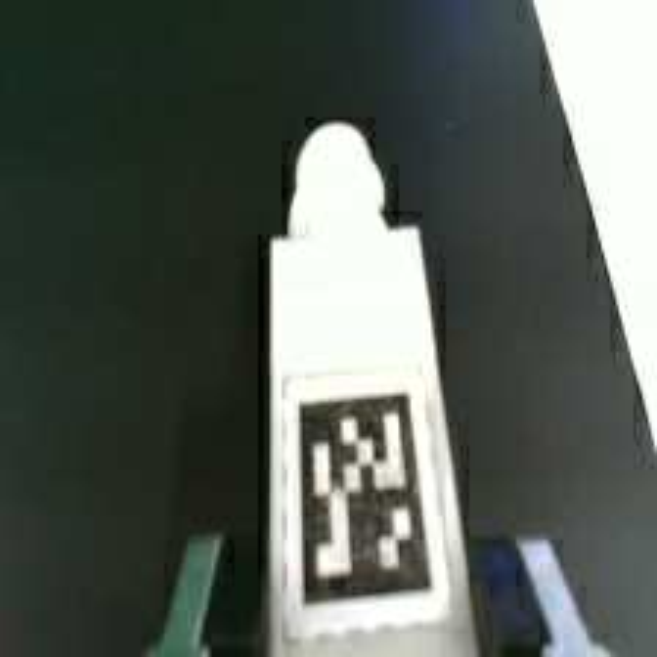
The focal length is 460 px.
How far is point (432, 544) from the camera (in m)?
0.073
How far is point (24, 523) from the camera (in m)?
0.101
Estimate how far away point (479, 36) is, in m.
0.173
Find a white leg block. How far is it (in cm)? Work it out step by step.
Position in the image: (353, 353)
Endpoints: (271, 390), (441, 390)
Size in the image = 441 - 271 = 170 px
Physical size: about 3.0 cm
Depth = focal length * physical size / size in the image = 460 * 3.0 / 170 = 8.1 cm
